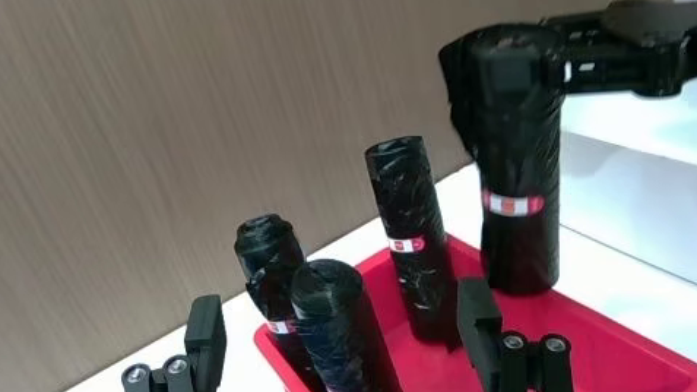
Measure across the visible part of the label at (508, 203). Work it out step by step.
Actual span ≈ 3.2 cm
Edges: (483, 201), (542, 208)
Span in the image = √((542 − 483)² + (208 − 201)²) = 59 px
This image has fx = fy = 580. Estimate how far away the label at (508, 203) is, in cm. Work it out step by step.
Distance from the camera = focal length × actual span / span in the image = 580 × 3.2 / 59 = 31.5 cm
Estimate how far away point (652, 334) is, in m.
0.407
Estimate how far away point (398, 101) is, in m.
0.654
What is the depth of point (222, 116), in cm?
56.4
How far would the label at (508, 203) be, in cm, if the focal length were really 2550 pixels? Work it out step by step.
Distance from the camera = focal length × actual span / span in the image = 2550 × 3.2 / 59 = 138.3 cm
